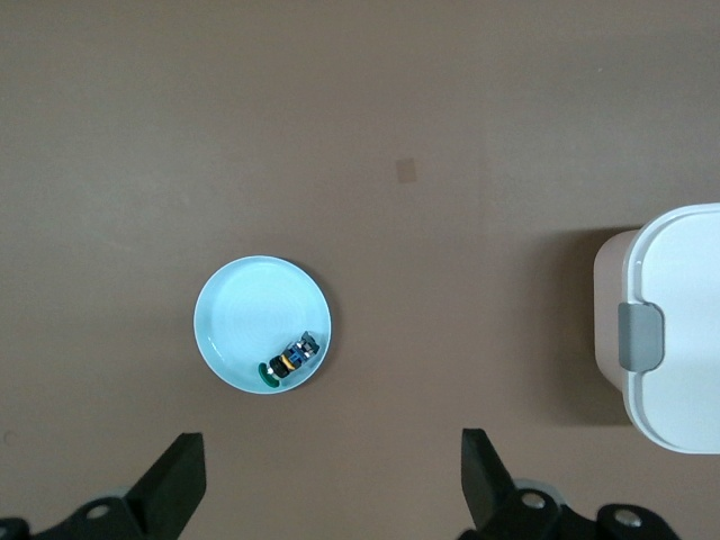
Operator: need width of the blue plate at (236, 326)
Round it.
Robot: about 0.19 m
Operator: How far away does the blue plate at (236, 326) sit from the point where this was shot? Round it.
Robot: about 0.59 m
